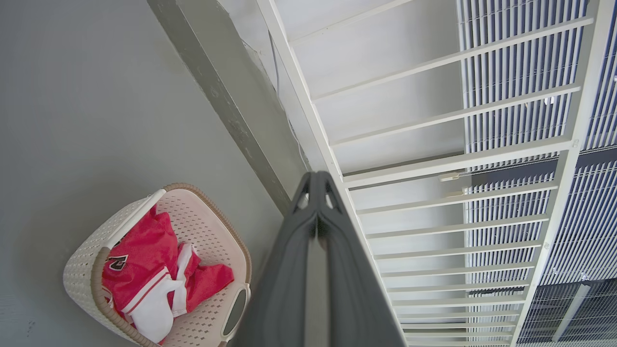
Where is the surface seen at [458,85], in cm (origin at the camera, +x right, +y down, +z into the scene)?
(58.9, -31.8, 90.1)

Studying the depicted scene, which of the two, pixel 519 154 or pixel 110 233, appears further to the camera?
pixel 519 154

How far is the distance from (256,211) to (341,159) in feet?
1.737

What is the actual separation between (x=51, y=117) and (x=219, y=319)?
1.485ft

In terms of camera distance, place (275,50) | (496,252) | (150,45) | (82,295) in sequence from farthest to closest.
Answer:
(496,252) > (275,50) > (150,45) > (82,295)

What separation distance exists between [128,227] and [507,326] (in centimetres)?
198.8

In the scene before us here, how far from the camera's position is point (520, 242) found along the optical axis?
3.527 feet

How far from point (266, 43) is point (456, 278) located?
60.93 inches

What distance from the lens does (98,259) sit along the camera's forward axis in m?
0.262

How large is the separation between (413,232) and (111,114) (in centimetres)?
121.4

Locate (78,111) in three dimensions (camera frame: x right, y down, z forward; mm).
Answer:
(-397, -96, 392)

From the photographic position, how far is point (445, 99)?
95.1cm

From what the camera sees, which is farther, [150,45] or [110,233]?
[150,45]

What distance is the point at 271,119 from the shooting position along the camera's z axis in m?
0.903

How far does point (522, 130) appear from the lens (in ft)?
2.552

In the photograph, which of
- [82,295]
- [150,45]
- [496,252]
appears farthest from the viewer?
[496,252]

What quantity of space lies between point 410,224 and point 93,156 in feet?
4.158

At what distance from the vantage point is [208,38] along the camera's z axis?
64.7 cm

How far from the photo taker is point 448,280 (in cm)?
132.3

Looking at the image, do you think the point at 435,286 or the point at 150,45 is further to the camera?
the point at 435,286

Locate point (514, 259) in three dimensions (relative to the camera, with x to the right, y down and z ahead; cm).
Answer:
(106.2, 47.8, 116.0)

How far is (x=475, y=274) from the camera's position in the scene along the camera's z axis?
1.247 metres

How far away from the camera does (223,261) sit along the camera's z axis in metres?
0.525
